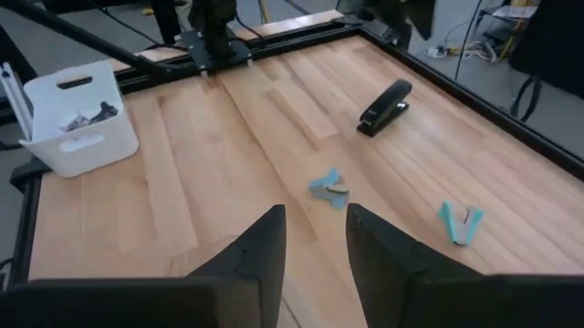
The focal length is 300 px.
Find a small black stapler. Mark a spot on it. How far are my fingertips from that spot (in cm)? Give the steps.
Where the fingertips would meet: at (317, 216), depth ≈ 10.9 cm
Small black stapler: at (388, 106), depth ≈ 49.4 cm
Forward = object depth - fingertip depth = 49.4 - 10.9 = 38.5 cm
Right of the fingertips ≈ 15.5 cm
Down from the fingertips ≈ -11.8 cm
Total distance = √(forward² + right² + down²) = √(38.5² + 15.5² + (-11.8)²) = 43.1 cm
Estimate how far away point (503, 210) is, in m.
0.398
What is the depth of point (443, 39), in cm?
258.9
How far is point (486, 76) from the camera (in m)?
2.220
